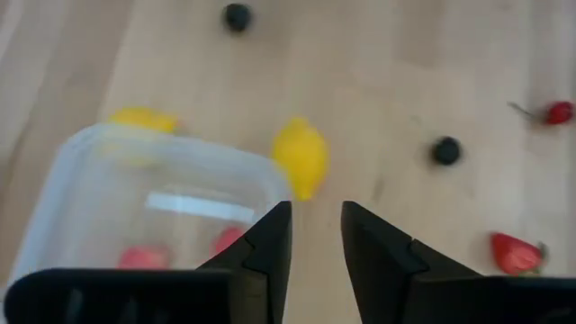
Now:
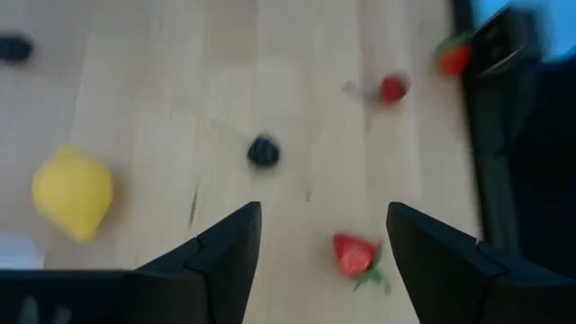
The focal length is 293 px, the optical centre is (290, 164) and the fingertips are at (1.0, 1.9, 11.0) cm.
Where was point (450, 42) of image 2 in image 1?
out of view
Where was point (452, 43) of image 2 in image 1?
out of view
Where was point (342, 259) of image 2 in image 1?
[507, 255]
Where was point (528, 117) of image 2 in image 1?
out of view
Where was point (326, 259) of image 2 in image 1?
[482, 253]
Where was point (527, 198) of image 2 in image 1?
out of view
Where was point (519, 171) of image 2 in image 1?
out of view
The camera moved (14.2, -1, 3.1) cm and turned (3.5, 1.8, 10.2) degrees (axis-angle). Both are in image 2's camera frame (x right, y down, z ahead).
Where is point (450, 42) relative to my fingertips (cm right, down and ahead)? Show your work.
Match in image 1: out of view, so can't triangulate
Depth by eye ≈ 26.4 cm
Right of the camera ≈ 14.6 cm
Down from the camera ≈ -11.2 cm
Offset = (right, down, depth) - fingertips = (14.6, -11.2, 26.4) - (1.0, 1.9, 11.0) = (13.6, -13.1, 15.4) cm
Would closing now pinch that exact spot? no
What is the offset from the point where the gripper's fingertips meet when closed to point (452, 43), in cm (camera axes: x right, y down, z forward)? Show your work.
Match in image 1: out of view, so can't triangulate
Depth by eye ≈ 26.4 cm
Right of the camera ≈ 14.8 cm
Down from the camera ≈ -11.1 cm
Offset = (right, down, depth) - fingertips = (14.8, -11.1, 26.4) - (1.0, 1.9, 11.0) = (13.8, -13.0, 15.4) cm
Would closing now pinch that exact spot? no
